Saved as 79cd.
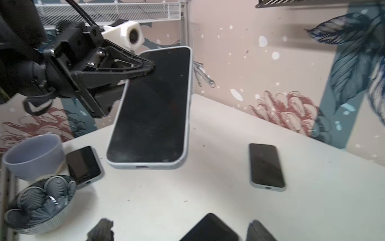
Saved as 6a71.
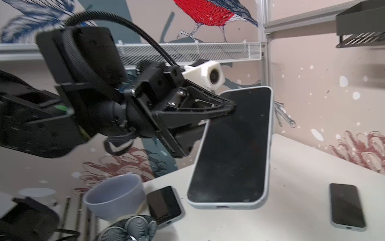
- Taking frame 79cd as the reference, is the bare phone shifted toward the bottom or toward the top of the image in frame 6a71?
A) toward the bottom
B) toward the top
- A
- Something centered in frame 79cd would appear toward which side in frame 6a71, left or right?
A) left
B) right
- B
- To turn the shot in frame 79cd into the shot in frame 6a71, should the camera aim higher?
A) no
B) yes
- B
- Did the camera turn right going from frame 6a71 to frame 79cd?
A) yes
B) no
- A
